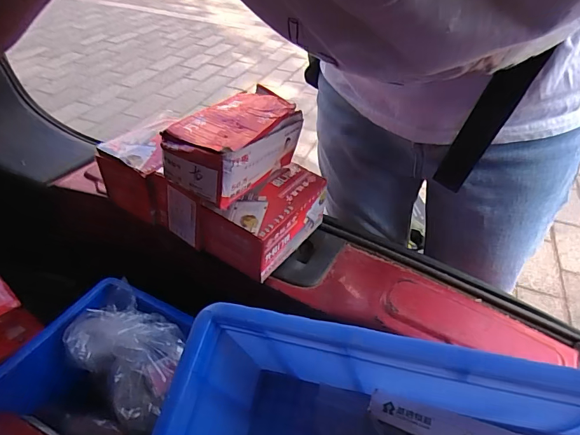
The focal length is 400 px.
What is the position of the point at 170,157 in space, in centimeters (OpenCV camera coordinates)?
(-12.4, -6.2, 41.6)

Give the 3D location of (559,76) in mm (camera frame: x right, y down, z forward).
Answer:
(242, -127, 363)

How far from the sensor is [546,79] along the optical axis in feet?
1.177

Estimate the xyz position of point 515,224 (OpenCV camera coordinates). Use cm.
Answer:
(26.3, 0.9, 47.1)

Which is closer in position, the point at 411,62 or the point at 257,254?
the point at 411,62

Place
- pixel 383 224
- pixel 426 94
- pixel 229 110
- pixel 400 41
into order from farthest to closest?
pixel 383 224
pixel 229 110
pixel 426 94
pixel 400 41

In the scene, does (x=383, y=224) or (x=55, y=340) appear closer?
(x=55, y=340)

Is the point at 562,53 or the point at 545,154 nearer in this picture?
the point at 562,53

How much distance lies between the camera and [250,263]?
448 mm

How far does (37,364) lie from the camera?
18.63 inches

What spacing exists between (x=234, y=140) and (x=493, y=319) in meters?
0.329

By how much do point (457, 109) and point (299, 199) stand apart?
7.37 inches

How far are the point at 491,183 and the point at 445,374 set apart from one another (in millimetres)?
267

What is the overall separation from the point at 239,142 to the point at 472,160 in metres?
0.239

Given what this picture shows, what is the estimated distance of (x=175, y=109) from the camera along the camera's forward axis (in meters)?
2.211

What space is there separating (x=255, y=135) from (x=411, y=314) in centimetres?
24.9

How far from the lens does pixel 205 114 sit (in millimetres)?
433

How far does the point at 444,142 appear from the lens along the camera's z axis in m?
0.436

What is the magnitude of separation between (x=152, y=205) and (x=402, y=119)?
1.018 ft

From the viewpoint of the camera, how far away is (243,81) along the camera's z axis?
8.537 ft

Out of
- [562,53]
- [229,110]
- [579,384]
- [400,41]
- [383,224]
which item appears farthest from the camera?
[383,224]

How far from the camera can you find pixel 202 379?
30.8cm

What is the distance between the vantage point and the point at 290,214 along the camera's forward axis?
1.460 ft
